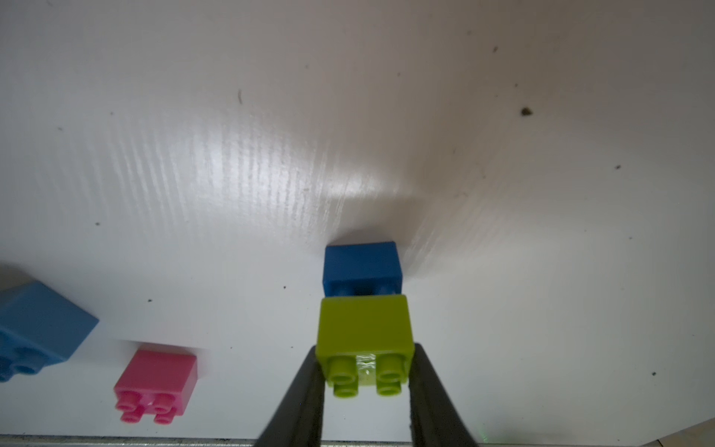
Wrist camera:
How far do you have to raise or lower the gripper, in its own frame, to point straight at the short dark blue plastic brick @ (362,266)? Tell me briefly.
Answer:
The gripper should go 0.025 m up.
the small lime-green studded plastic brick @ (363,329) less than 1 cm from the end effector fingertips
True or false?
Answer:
False.
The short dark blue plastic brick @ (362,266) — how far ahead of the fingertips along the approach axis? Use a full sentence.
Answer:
Ignoring sideways offset, the short dark blue plastic brick @ (362,266) is ahead of the fingertips along the gripper's axis by 0.022 m.
